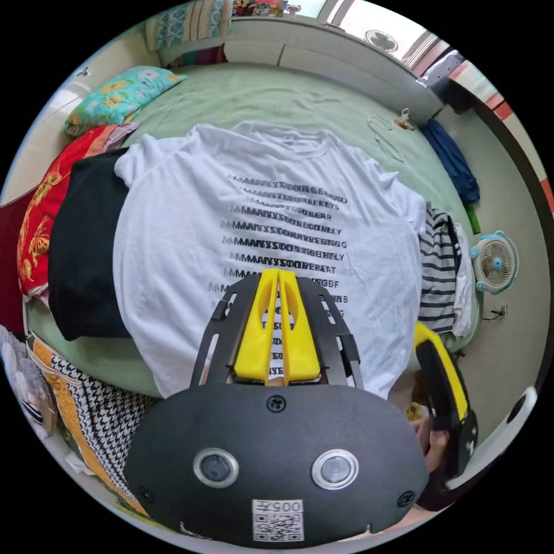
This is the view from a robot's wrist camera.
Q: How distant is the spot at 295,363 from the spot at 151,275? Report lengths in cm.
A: 22.3 cm
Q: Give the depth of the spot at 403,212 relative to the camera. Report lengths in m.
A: 0.333 m
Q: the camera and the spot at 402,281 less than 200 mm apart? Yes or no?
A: no
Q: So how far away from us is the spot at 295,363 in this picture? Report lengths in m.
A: 0.065 m
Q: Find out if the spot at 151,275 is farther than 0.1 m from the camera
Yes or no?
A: yes
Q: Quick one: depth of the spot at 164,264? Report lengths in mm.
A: 201 mm
